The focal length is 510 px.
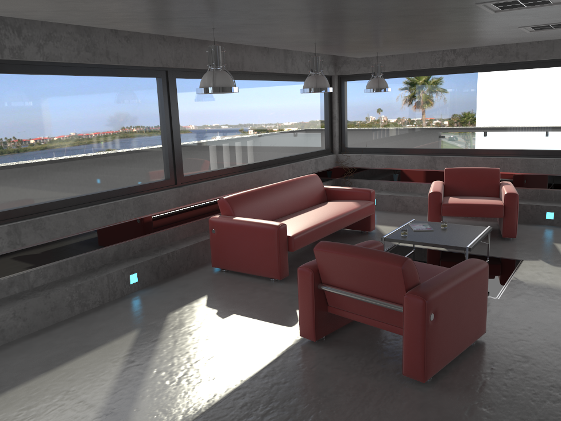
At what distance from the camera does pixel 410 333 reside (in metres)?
3.49

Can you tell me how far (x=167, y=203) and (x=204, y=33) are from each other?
7.67 feet

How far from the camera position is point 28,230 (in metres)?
4.89

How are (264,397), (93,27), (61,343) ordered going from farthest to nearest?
(93,27)
(61,343)
(264,397)

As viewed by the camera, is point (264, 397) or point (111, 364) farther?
point (111, 364)

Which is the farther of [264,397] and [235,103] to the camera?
[235,103]

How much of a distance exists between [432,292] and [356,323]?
4.15 ft

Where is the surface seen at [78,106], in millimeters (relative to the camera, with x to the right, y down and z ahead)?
(-2142, -1101, 5388)

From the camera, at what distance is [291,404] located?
338 centimetres

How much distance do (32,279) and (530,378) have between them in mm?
4424

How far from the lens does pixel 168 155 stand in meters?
6.43

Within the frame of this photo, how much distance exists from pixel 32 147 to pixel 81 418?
9.31 ft

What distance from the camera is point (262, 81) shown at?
804cm

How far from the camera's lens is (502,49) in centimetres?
799

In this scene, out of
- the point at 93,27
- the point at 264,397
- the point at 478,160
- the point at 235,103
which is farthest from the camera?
the point at 478,160

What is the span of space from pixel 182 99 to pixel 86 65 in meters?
1.49

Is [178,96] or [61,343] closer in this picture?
[61,343]

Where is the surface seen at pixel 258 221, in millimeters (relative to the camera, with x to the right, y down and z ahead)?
(-246, 129, 5743)

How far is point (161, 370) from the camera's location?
12.8 feet

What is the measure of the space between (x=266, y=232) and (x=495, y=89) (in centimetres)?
505

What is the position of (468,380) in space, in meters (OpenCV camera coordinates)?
(1.32, 1.20, 3.58)

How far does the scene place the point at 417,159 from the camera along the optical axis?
9079mm

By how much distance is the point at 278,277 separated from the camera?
568 cm
